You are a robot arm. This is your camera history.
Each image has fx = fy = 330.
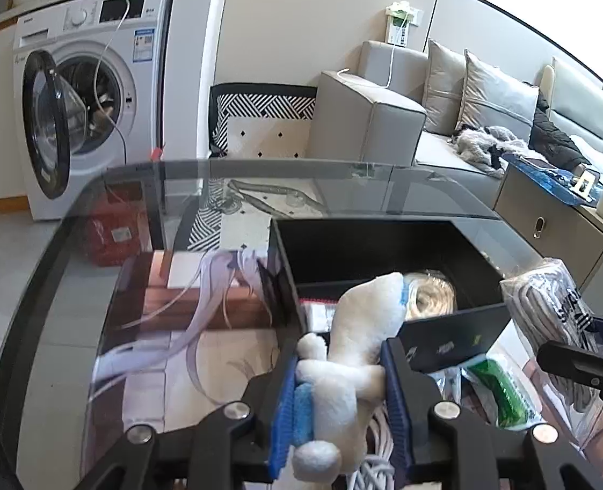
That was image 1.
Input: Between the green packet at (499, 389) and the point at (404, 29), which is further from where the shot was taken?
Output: My answer is the point at (404, 29).
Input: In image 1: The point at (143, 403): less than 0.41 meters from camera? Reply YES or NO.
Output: YES
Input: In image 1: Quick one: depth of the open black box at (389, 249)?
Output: Looks like 0.300 meters.
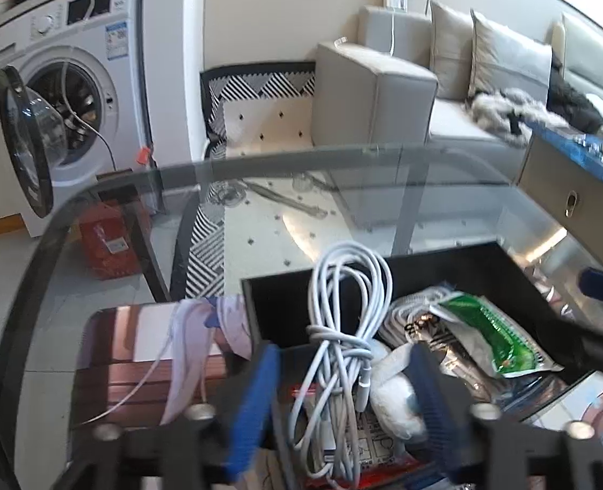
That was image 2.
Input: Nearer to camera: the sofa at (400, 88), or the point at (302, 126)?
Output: The sofa at (400, 88) is closer.
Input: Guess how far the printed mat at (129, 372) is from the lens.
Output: I'd estimate 0.203 meters.
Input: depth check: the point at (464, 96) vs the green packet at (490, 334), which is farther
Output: The point at (464, 96), it's more distant.
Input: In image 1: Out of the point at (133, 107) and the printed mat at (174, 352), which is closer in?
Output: It looks like the printed mat at (174, 352) is nearer.
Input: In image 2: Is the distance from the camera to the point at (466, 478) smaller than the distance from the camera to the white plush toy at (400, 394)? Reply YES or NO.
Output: YES
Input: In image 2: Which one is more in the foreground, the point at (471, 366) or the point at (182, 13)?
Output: The point at (471, 366) is closer.
